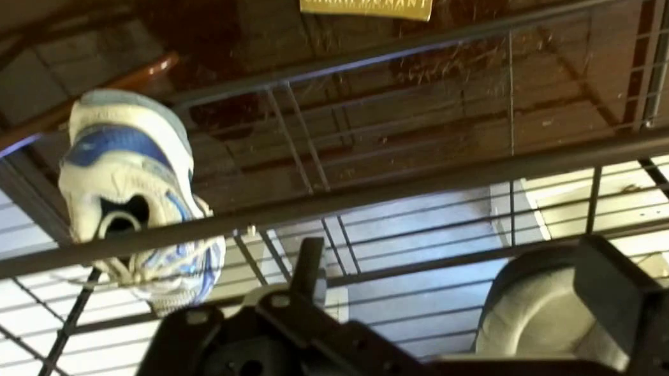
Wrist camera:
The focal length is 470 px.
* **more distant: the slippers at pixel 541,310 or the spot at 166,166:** The spot at 166,166
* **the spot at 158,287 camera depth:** 43.0 centimetres
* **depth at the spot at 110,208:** 40.2 centimetres
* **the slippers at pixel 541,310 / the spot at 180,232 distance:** 22.1 centimetres
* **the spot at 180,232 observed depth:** 27.4 centimetres
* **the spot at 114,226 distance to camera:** 40.9 centimetres
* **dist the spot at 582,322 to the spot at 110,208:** 37.0 centimetres
